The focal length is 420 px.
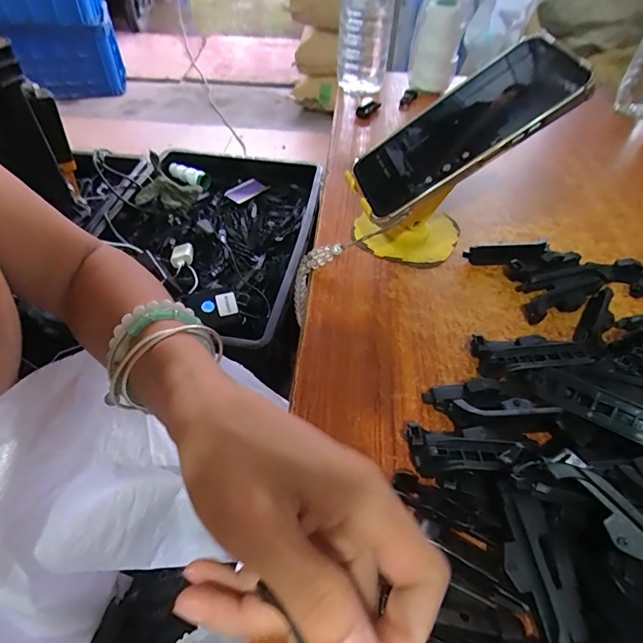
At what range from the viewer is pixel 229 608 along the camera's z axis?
0.491 ft

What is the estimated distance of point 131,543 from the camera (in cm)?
32.6

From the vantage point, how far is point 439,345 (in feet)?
0.991

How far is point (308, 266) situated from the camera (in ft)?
1.155

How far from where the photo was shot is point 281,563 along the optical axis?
0.129 meters

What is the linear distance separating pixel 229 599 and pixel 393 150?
12.59 inches

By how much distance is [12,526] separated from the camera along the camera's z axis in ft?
0.821

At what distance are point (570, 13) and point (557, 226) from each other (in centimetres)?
76.1

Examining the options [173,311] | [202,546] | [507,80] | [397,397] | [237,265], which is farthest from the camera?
[237,265]

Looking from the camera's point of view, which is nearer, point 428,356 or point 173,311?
point 173,311

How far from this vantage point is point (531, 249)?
14.00 inches

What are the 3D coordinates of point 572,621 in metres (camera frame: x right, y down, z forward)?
(0.109, 0.131, 0.185)

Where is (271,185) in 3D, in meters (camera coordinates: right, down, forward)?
(-0.125, -0.338, 1.057)

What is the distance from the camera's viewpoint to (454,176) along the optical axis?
30.2 centimetres

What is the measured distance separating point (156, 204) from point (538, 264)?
0.829 metres

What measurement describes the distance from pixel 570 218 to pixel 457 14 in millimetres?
330

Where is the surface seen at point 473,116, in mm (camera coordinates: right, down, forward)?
(112, -152, 314)

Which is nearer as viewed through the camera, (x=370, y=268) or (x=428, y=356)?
(x=428, y=356)

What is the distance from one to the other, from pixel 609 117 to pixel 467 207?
1.160 feet

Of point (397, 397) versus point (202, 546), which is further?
point (202, 546)

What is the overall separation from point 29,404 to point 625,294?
0.443 meters

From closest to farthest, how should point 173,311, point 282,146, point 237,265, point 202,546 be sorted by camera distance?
point 173,311
point 202,546
point 237,265
point 282,146

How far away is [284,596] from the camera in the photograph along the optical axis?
0.425 ft
